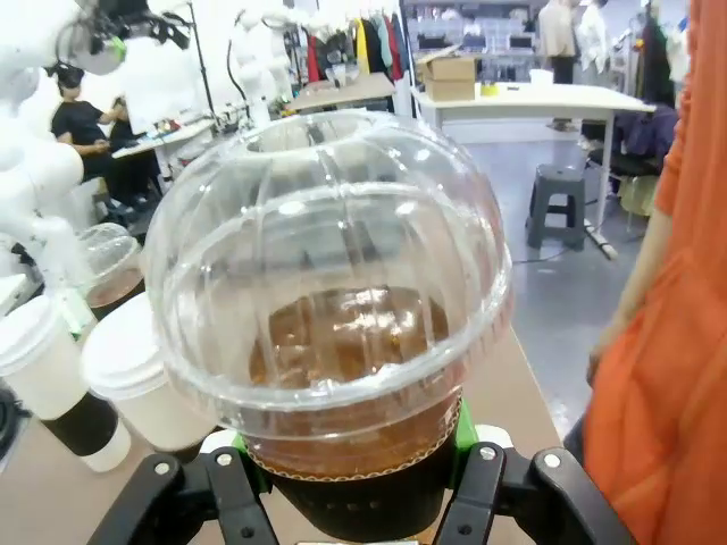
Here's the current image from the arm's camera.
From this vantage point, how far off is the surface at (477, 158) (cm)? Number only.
358.7

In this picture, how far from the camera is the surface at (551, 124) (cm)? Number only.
422.0

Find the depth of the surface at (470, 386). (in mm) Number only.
370

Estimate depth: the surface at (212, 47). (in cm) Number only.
216.0

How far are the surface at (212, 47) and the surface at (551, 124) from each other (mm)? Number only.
3763

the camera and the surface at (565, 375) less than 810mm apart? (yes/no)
No

